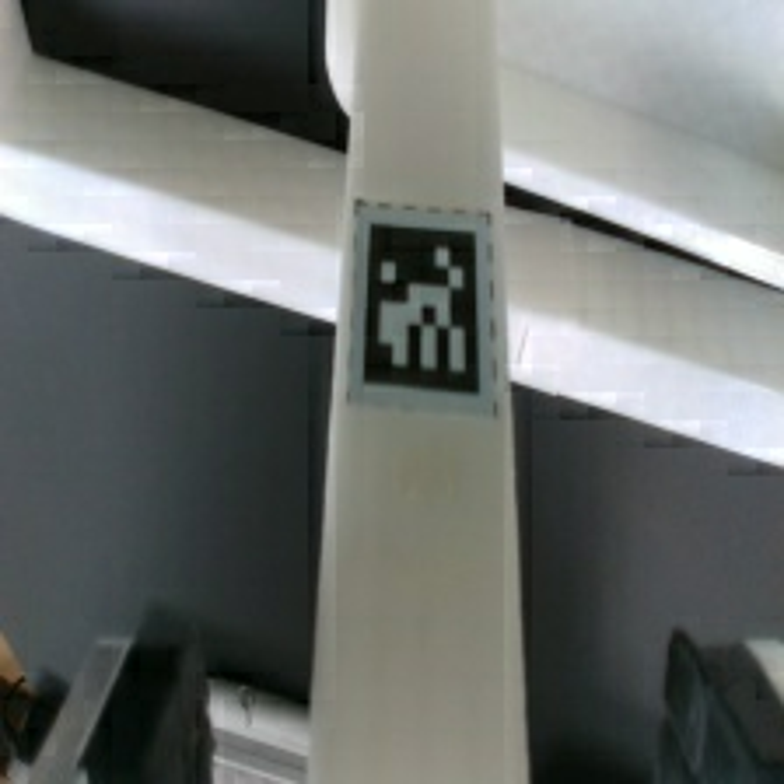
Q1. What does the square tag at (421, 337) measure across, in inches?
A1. 1.0 in.

